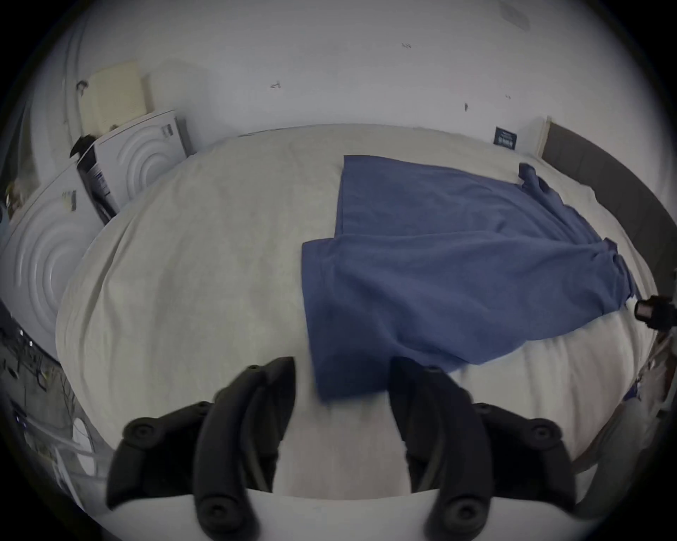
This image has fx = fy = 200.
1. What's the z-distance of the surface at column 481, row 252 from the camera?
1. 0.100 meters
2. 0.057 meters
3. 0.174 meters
3
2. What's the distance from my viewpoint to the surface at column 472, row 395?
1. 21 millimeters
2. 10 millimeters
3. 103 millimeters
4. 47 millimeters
3
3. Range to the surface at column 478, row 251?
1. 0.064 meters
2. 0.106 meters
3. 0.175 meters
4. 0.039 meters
3
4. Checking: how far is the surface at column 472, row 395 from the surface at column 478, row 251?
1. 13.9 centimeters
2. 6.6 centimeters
1
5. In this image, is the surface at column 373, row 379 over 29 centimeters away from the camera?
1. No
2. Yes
1
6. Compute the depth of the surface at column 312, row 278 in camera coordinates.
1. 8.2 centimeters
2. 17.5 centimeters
2
